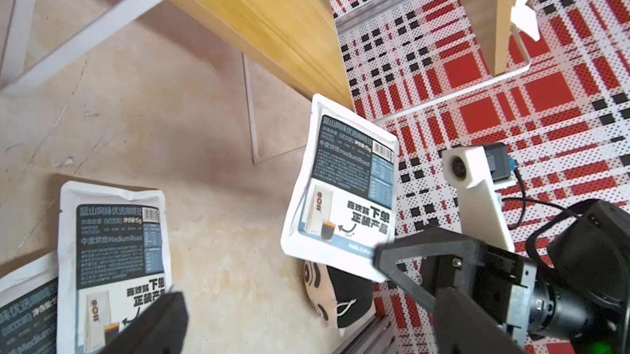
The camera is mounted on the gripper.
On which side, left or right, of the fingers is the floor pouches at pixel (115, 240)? Left
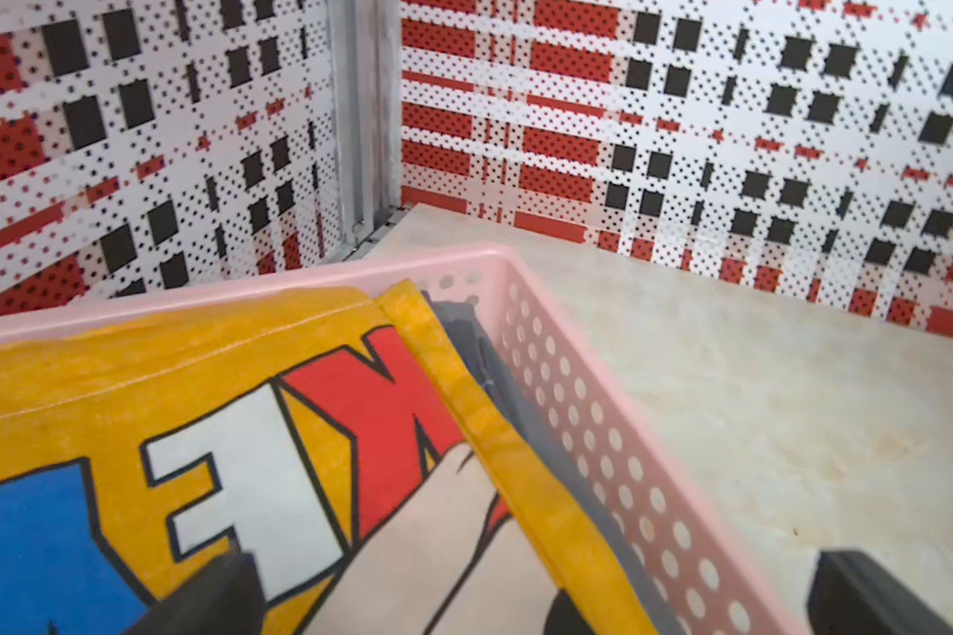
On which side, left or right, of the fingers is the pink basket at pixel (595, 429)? Right
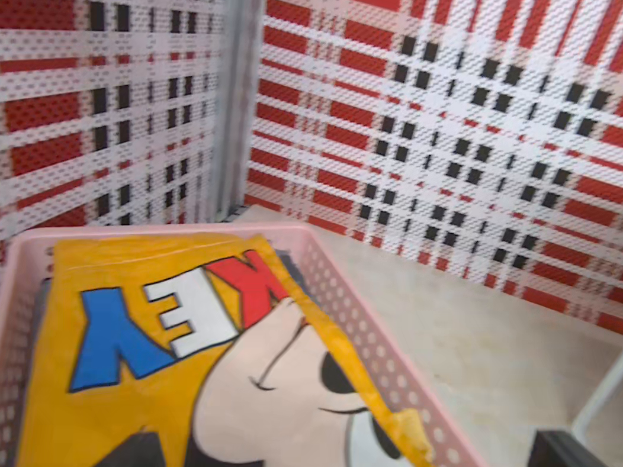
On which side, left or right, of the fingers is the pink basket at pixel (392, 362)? Right
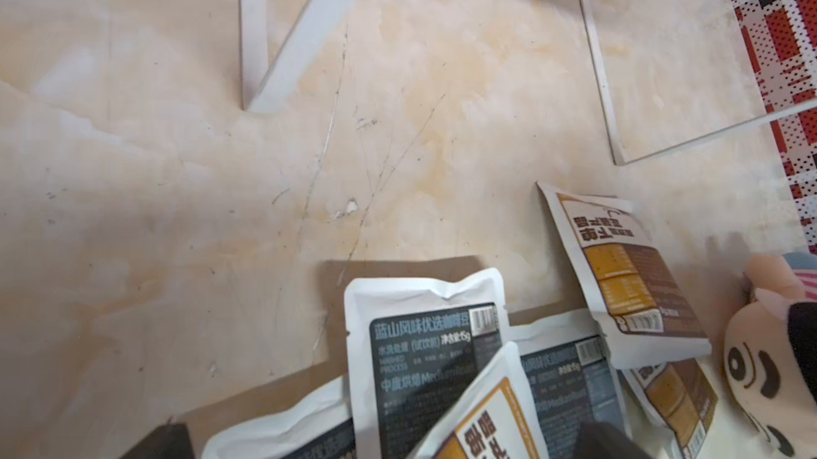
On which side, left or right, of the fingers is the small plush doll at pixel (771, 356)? Right
